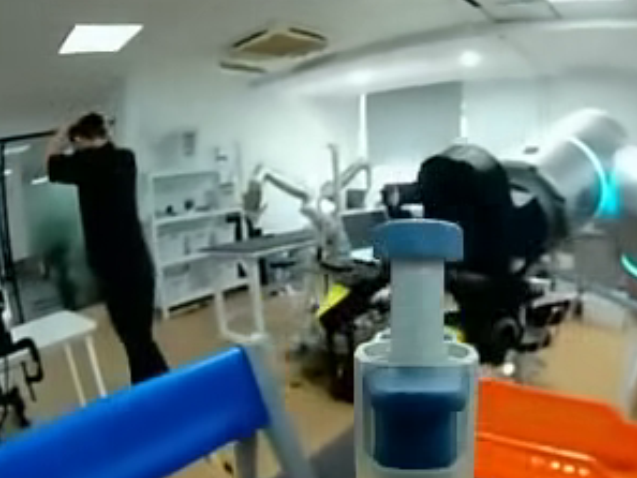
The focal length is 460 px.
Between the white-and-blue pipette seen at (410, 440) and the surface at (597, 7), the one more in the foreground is the white-and-blue pipette seen at (410, 440).
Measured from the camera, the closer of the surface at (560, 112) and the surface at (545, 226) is the surface at (545, 226).
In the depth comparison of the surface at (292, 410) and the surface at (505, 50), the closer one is the surface at (292, 410).
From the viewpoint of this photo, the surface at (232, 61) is 4.60m away.
